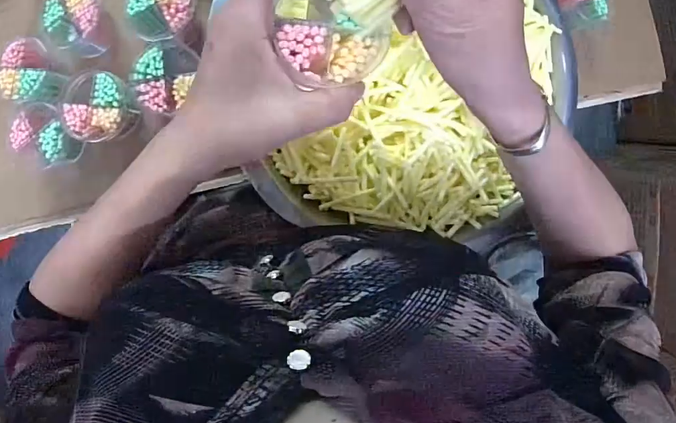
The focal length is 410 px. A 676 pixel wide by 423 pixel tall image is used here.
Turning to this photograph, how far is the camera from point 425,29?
0.156m

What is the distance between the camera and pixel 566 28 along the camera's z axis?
33.3cm

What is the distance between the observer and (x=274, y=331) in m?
0.195

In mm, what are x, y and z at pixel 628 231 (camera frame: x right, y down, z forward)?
(228, 20, 263)

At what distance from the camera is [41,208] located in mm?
342

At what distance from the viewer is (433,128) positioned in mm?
312

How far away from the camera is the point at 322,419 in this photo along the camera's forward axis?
183mm

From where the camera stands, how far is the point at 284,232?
0.291 m

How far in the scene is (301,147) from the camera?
324 mm

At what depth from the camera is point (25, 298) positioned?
253 millimetres
